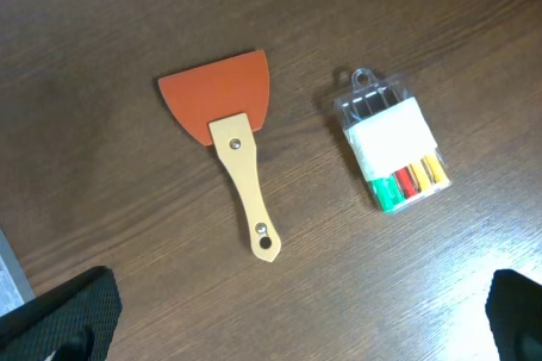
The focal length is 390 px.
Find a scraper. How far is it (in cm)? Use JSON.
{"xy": [213, 93], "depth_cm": 34.6}
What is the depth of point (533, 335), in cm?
7.7
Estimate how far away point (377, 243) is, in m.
0.347
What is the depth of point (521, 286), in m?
0.082
